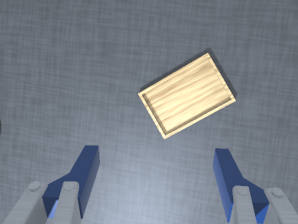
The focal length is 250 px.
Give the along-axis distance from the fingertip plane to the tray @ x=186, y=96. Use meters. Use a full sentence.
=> The along-axis distance from the fingertips to the tray @ x=186, y=96 works out to 0.226 meters.
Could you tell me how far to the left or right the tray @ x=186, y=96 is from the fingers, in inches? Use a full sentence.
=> The left/right gap between the gripper fingers and the tray @ x=186, y=96 measures 1.7 inches to the right.
